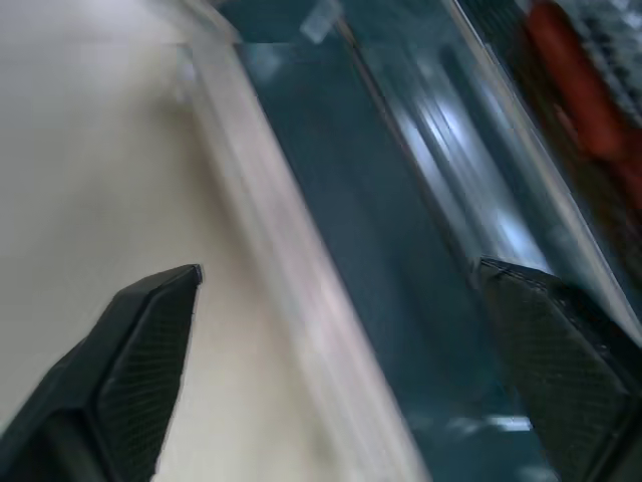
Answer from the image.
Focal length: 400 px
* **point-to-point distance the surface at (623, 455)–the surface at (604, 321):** 0.020 metres
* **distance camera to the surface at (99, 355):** 0.062 metres
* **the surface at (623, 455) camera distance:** 0.060 metres
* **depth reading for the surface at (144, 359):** 0.069 metres
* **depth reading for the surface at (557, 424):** 0.070 metres
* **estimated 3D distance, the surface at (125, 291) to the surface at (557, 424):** 0.083 metres
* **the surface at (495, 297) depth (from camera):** 0.093 metres
